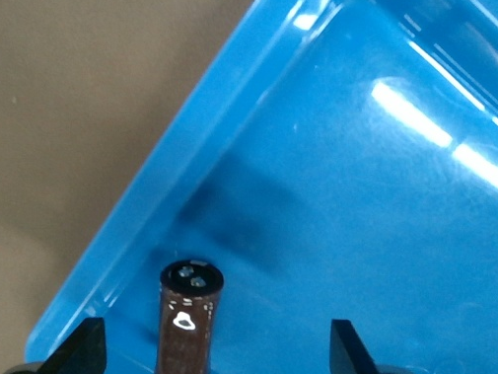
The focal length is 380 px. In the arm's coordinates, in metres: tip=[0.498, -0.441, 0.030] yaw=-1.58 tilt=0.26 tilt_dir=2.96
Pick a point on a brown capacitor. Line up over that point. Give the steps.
Brown capacitor: at (186, 334)
Where the gripper would land: (224, 295)
Gap right in the image ~ -0.015 m
Gap up in the image ~ -0.002 m
Image right, in the arm's axes = (cos(yaw), sin(yaw)) = (cos(-1.58), sin(-1.58)) = (-0.009, -1.000)
Image up, in the arm's axes = (-sin(yaw), cos(yaw)) = (1.000, -0.009)
Move = gap right * image right + gap up * image up = -0.015 * (-0.009, -1.000) + (-0.002) * (1.000, -0.009) = (-0.002, 0.015) m
Goal = tip + move = (0.498, -0.441) + (-0.002, 0.015) = (0.496, -0.426) m
Distance to move = sqrt((-0.002)**2 + 0.015**2) = 0.015 m
Lined up before the move (within 0.02 m)? 0.015 < 0.02, so yes
